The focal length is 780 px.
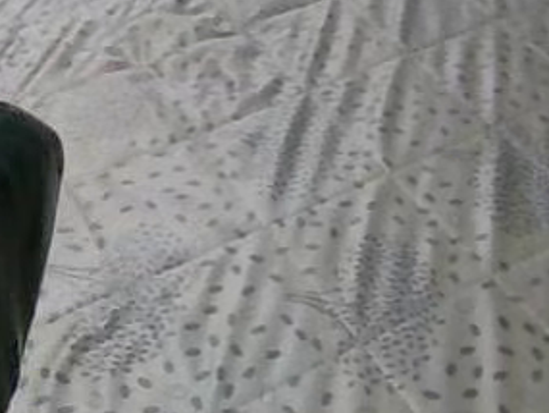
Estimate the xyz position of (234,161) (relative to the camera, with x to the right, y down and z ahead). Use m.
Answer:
(-0.029, -0.032, 0.548)

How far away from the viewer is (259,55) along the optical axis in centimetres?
62.3

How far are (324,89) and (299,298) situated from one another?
18.9 cm

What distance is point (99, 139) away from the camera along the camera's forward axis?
557 mm

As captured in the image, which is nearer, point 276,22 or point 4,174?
point 4,174

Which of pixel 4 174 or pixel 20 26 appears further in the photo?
pixel 20 26

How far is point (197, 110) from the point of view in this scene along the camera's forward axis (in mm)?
578

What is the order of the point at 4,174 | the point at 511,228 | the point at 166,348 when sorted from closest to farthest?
the point at 4,174 < the point at 166,348 < the point at 511,228

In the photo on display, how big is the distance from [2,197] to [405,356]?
15.71 inches

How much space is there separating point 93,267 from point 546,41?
16.25 inches

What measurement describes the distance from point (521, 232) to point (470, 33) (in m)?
0.208

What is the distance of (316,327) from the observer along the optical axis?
466 mm

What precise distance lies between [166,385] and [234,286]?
73mm

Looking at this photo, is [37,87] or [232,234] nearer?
[232,234]

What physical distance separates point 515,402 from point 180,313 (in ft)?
0.632

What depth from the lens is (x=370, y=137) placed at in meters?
0.565

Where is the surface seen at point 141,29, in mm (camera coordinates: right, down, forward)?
(-112, -146, 640)

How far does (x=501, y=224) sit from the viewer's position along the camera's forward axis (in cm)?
51.9

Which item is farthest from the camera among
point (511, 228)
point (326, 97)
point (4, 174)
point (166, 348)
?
point (326, 97)

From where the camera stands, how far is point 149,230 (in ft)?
1.661

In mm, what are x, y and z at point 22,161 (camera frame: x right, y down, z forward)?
(-28, -5, 87)

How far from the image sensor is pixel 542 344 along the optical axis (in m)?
0.464

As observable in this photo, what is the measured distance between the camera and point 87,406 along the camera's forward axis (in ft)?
1.412
